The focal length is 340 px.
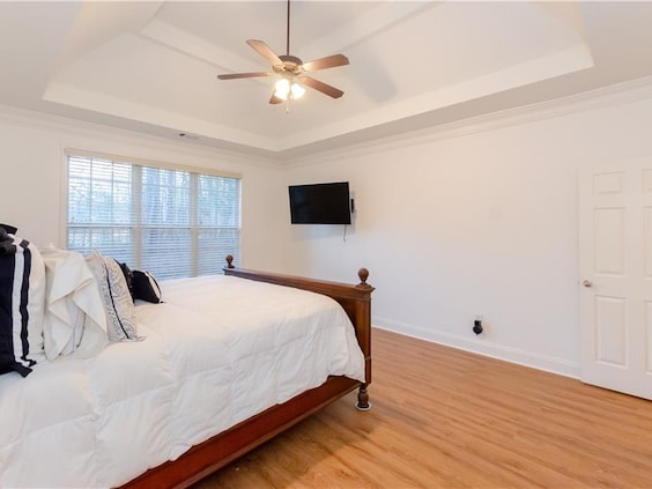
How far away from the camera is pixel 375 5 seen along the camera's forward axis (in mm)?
2961

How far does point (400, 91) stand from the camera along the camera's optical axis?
12.2 feet

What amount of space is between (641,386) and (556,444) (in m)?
1.26

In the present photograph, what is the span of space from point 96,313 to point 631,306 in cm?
374

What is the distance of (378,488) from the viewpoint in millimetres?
1763

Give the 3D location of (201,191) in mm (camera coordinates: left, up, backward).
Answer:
(1792, 766, -4923)

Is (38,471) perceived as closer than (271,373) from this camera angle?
Yes

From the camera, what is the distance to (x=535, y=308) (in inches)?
135

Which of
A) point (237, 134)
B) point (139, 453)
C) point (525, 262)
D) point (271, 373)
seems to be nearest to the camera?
point (139, 453)

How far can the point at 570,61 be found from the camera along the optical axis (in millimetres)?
2765

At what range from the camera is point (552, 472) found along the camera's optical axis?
1.91 meters

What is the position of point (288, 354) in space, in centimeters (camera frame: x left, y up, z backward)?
(22, -65, -203)

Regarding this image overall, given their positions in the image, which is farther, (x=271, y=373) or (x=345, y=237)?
(x=345, y=237)

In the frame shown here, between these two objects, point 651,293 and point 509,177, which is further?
point 509,177

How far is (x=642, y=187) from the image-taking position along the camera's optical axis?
2779 mm

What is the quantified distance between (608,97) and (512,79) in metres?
0.83

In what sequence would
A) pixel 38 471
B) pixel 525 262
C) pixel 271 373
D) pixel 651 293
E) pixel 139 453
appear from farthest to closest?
1. pixel 525 262
2. pixel 651 293
3. pixel 271 373
4. pixel 139 453
5. pixel 38 471

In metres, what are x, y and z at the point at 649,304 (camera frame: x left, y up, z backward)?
(-2.58, -0.48, -2.77)

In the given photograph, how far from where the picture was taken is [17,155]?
3.44 m

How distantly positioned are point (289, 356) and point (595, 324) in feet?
8.97

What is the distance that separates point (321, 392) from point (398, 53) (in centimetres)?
309

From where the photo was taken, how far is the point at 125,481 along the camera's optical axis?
53.3 inches

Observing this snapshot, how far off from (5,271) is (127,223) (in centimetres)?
325
